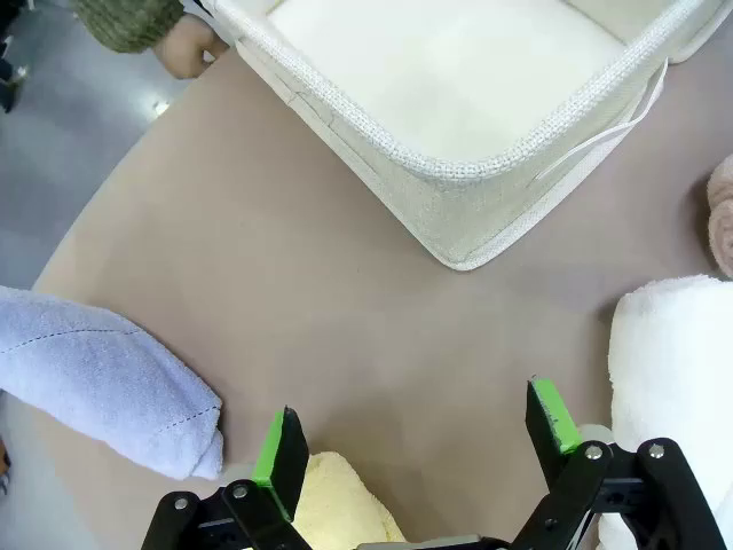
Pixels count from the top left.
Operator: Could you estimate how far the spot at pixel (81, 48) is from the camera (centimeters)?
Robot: Maybe 171.0cm.
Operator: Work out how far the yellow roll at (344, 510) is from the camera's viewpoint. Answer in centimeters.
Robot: Approximately 18.8cm.
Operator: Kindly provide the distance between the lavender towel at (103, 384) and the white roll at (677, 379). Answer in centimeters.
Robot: Roughly 30.7cm.
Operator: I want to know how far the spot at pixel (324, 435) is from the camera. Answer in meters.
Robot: 0.253m or so.
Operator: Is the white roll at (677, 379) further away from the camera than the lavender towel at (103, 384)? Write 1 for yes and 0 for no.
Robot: 0
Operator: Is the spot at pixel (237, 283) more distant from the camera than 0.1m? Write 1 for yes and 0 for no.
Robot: 1
